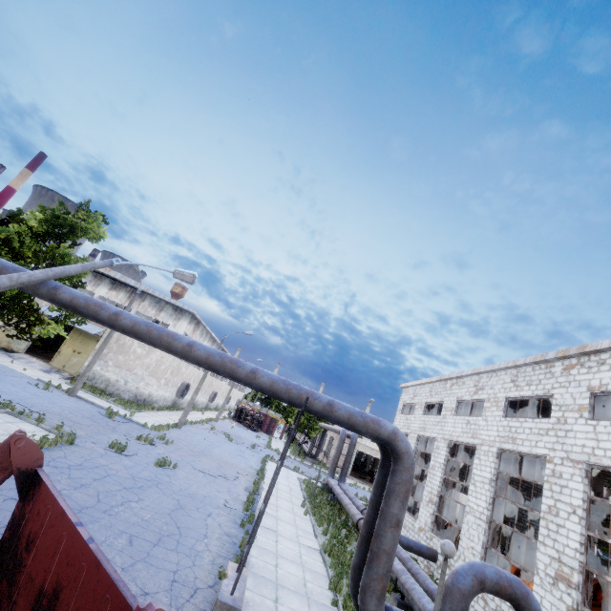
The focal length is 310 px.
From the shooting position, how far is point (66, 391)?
2192 cm

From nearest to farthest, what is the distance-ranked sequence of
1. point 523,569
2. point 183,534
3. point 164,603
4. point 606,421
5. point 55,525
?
point 55,525 < point 164,603 < point 183,534 < point 606,421 < point 523,569

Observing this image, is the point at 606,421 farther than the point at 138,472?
No

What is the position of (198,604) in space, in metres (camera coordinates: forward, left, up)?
(7.01, 2.46, -6.87)

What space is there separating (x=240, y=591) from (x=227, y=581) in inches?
14.6

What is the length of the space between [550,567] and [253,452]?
25519 millimetres

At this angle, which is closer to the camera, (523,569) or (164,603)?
(164,603)

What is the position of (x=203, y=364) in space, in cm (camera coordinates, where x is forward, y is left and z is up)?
(820, 273, -158)

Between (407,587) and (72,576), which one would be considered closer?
(72,576)

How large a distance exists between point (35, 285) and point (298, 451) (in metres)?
44.9

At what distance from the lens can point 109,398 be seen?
26000 mm

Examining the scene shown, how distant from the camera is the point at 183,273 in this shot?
11852 millimetres

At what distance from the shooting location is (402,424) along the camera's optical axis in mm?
26734

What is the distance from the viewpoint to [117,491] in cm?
1075

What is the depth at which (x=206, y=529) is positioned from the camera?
10.7 metres

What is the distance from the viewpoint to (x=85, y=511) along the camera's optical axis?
344 inches

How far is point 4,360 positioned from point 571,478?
35809 mm

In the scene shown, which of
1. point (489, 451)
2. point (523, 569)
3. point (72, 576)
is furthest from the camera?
point (489, 451)

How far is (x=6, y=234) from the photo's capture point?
43.6 feet

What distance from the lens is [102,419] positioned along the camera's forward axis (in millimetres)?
19141

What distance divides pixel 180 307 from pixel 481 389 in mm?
26705

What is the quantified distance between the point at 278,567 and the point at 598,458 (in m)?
11.3

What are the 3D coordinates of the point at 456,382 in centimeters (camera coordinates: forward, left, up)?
(2080, -1030, -523)
